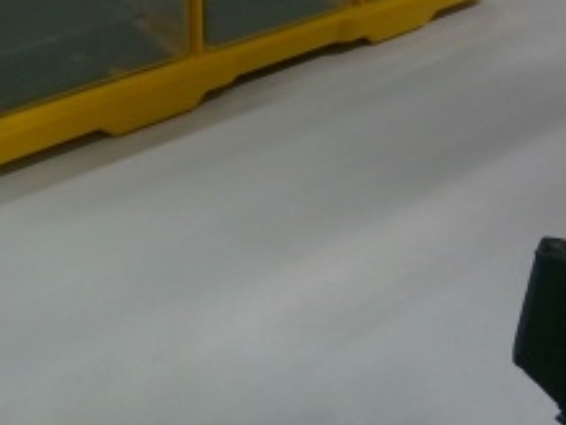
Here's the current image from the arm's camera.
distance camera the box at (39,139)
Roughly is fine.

26 cm.

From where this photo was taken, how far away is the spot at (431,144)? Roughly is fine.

30 cm.

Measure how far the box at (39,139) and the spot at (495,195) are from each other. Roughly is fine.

22 cm.

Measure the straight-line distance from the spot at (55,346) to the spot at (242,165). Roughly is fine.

13 cm.

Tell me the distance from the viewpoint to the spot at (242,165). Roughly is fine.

28 cm.

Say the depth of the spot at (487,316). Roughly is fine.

22 cm.

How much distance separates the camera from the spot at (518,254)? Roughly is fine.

25 cm.

